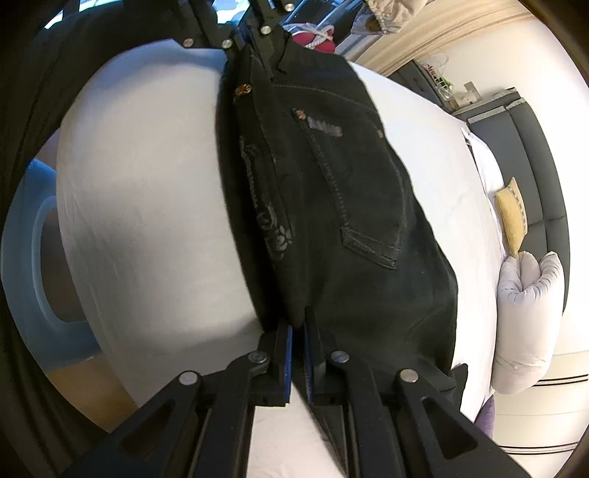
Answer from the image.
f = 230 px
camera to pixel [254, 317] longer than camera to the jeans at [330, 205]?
No.

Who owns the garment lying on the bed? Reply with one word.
Unknown

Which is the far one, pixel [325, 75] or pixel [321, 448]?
Pixel [325, 75].

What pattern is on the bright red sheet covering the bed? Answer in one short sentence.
The sheet on the bed is plain white, not bright red.

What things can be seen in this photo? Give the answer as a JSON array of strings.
["dark jeans", "bed with a white sheet", "padded headboard", "yellow pillow", "white pillow", "blue plastic object with an opening", "black gripper fingers", "curtain"]

